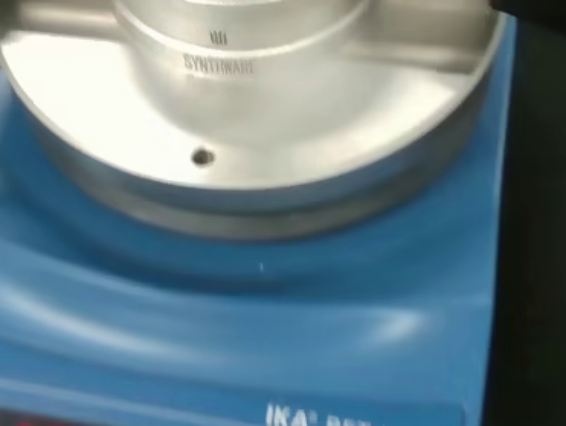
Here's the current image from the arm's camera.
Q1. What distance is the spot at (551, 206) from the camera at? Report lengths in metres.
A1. 0.325 metres.

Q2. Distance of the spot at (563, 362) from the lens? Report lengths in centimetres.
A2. 29.6 centimetres.

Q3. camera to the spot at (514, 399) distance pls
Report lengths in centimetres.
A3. 28.9 centimetres.

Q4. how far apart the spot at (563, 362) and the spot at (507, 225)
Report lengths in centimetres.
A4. 5.0 centimetres.

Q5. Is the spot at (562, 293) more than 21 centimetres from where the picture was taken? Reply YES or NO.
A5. YES.

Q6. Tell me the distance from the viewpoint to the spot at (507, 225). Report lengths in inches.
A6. 12.7 inches.

